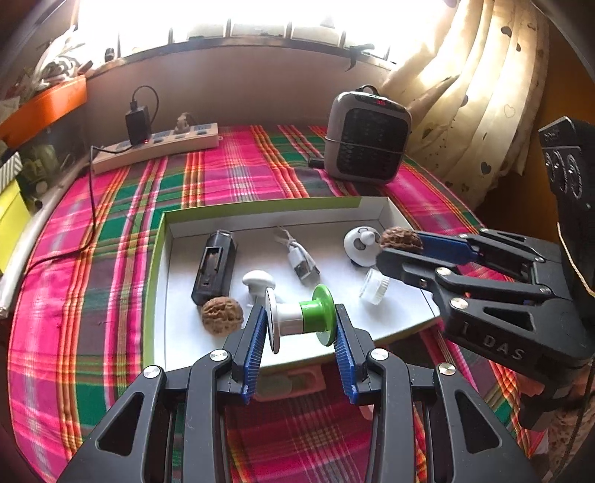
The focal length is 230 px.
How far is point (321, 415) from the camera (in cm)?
12.8
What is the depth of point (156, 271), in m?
0.152
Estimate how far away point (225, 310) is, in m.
0.144
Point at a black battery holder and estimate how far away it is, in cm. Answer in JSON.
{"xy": [215, 267], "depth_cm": 16.7}
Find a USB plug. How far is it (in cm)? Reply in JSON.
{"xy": [303, 262], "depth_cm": 19.6}
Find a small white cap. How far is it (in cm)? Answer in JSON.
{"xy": [374, 285], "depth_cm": 17.5}
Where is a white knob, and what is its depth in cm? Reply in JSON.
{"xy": [259, 280], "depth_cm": 16.6}
